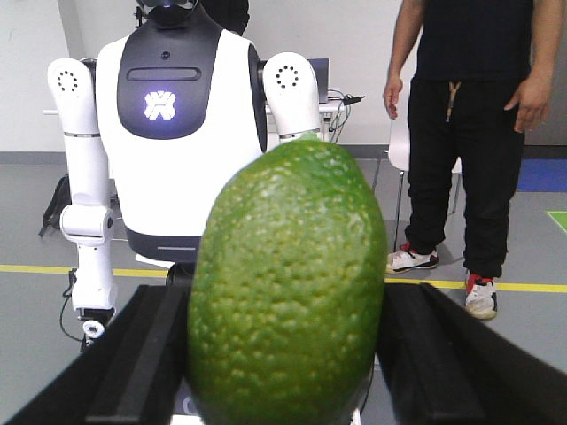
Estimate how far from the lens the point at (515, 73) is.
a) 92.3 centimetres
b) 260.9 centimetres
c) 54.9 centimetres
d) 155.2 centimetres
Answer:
d) 155.2 centimetres
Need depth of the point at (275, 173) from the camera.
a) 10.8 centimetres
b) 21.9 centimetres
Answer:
a) 10.8 centimetres
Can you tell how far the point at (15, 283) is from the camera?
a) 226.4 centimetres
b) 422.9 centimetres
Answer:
a) 226.4 centimetres
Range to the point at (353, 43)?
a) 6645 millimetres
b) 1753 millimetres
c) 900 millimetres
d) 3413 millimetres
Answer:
d) 3413 millimetres
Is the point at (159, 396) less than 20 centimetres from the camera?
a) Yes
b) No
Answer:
a) Yes
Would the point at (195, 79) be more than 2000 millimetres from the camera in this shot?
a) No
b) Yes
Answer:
a) No
